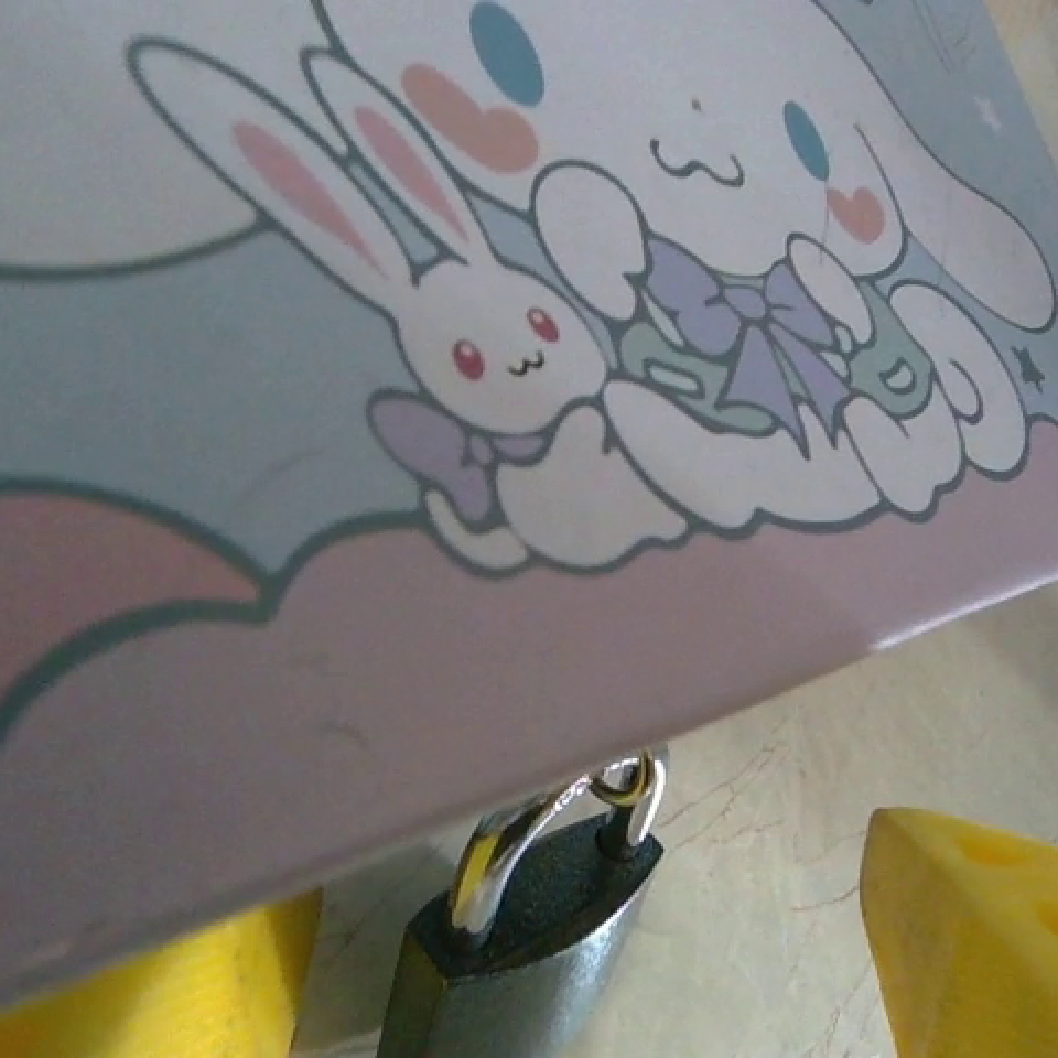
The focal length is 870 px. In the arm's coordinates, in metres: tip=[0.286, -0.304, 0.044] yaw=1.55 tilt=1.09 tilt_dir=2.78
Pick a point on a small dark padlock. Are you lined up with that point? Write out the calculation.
Small dark padlock: pixel (519, 924)
Going straight down, the gripper lands at: (561, 862)
Gap right in the picture ~ -0.006 m
Gap up in the picture ~ -0.007 m
Picture right, in the arm's axes = (cos(yaw), sin(yaw)) = (cos(1.55), sin(1.55)) = (0.021, 1.000)
Picture up, in the arm's axes = (-sin(yaw), cos(yaw)) = (-1.000, 0.021)
Move = gap right * picture right + gap up * picture up = -0.006 * (0.021, 1.000) + (-0.007) * (-1.000, 0.021) = (0.007, -0.006) m
Target = tip + move = (0.286, -0.304) + (0.007, -0.006) = (0.293, -0.310) m
Distance to move = sqrt(0.007**2 + (-0.006)**2) = 0.009 m
Lined up (within 0.02 m)? 0.009 < 0.02, so yes
